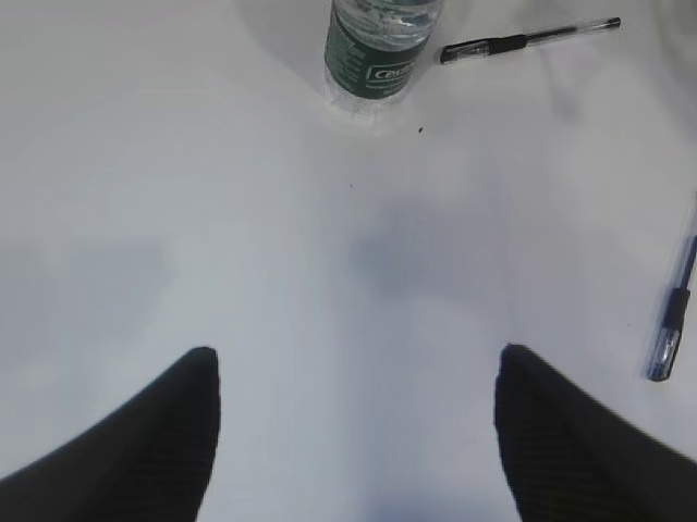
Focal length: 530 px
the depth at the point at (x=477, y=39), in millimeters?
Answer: The camera is 405 mm from the point at (x=477, y=39).
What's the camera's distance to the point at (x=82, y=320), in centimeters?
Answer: Estimated at 32.4 cm.
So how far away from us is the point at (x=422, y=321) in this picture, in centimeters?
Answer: 35.0 cm or so.
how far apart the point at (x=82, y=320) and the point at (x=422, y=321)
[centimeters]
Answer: They're about 20.9 cm apart.
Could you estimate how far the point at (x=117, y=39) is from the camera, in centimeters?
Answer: Estimated at 36.9 cm.
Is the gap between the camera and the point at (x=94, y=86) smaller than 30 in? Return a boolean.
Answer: true
